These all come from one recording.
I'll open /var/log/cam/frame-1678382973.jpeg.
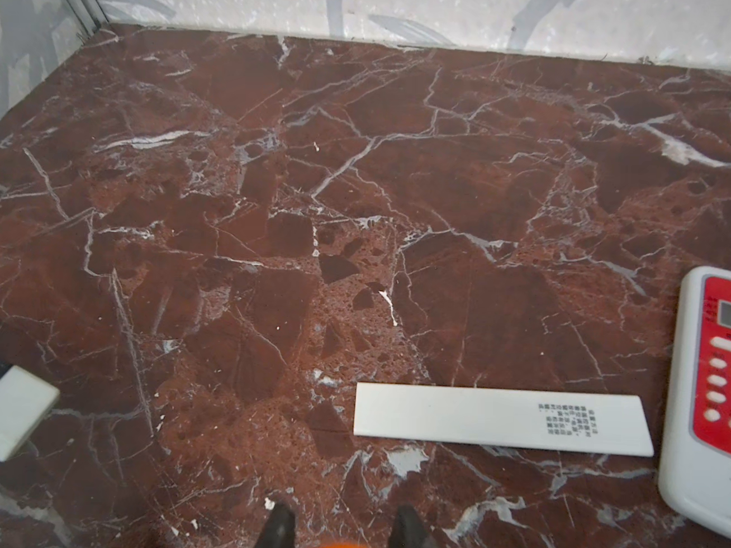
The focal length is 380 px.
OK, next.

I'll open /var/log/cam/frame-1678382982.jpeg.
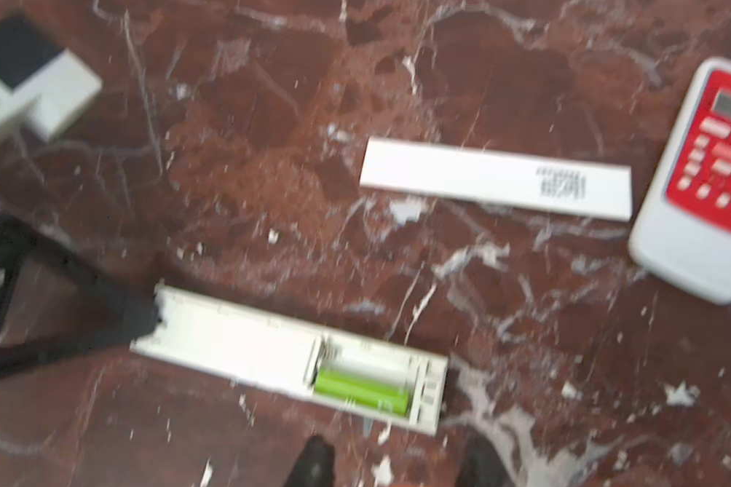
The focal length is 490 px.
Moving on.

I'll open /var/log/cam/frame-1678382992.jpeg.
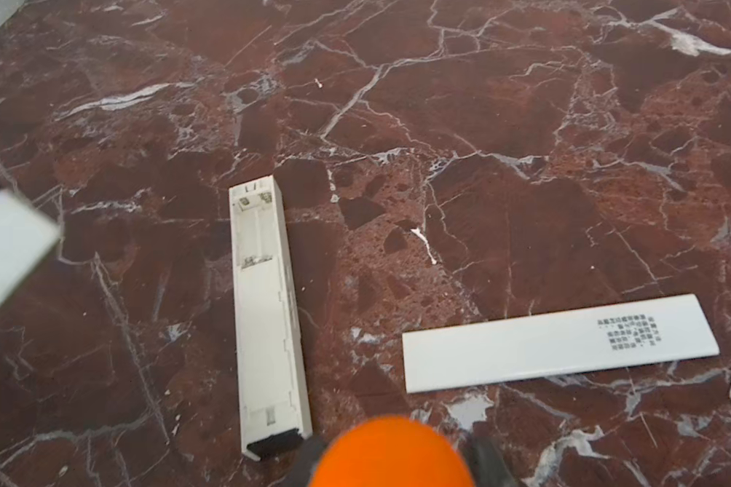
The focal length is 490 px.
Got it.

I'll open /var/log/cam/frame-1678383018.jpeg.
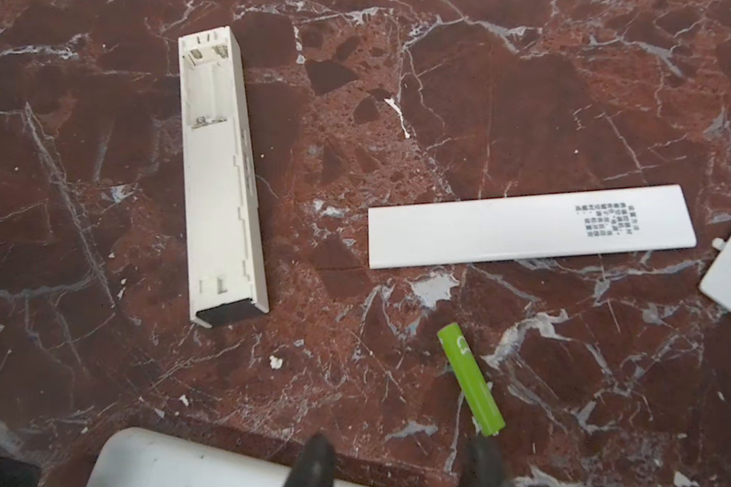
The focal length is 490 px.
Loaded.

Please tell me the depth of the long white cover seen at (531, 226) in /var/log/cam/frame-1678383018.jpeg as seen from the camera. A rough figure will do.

Approximately 9 inches.

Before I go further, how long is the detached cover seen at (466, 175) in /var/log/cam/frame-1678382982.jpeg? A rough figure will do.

It's 6 inches long.

